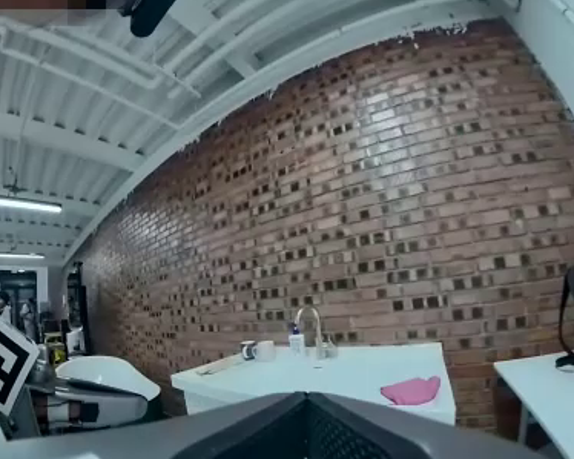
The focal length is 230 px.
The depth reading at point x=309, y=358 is 96.3 cm.
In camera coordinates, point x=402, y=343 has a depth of 81.9 cm.
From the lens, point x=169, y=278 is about 174.8 cm away.
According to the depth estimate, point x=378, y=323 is 89.6 cm from the camera.
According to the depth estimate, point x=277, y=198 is 132.0 cm from the camera.
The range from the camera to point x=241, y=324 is 128.4 cm.
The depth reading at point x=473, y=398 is 60.0 cm.
